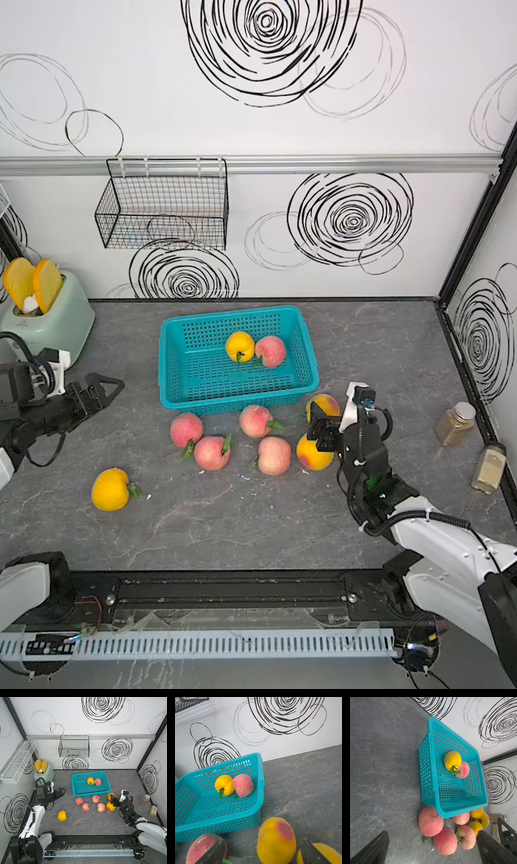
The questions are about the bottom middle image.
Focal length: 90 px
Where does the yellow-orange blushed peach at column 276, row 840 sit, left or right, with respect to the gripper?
Right.

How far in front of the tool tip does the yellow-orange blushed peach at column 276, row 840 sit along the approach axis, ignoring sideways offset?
About 3.4 cm.

